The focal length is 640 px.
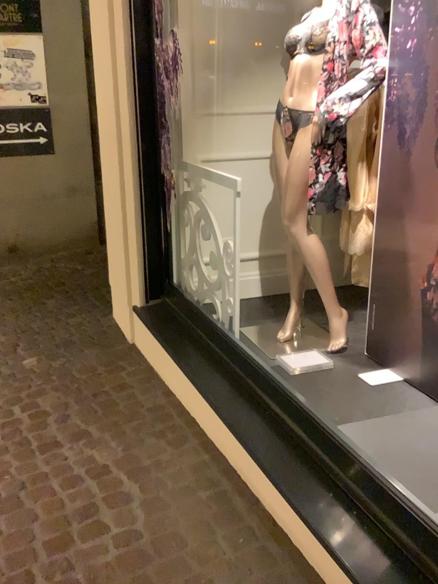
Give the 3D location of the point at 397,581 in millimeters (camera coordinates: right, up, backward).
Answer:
(427, -689, -1547)

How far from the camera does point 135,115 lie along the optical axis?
3.24 m

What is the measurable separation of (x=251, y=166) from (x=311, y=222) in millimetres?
444

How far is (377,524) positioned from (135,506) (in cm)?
86

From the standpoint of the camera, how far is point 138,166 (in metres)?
3.32

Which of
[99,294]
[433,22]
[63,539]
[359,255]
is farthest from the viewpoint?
[99,294]

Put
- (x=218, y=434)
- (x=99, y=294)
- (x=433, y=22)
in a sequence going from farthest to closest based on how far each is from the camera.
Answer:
(x=99, y=294) → (x=218, y=434) → (x=433, y=22)

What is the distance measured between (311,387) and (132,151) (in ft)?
4.93

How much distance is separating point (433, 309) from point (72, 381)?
5.99 feet

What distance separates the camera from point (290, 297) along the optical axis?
333 cm

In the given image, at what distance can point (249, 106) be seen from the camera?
10.9 ft

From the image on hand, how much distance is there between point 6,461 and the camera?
2.56m

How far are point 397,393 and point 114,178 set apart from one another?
1.84 metres

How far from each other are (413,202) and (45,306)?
284 cm

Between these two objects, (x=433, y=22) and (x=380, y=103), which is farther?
(x=380, y=103)

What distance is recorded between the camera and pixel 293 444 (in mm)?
2094

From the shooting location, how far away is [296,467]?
1.99 metres

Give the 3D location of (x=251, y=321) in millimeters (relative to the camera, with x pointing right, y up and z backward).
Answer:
(202, -181, -3935)

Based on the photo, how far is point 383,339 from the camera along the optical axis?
2687 mm

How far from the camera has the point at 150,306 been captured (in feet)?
11.2

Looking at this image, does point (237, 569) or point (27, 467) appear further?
point (27, 467)

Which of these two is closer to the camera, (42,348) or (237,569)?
(237,569)

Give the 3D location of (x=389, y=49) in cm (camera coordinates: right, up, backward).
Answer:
(67, 96, -248)
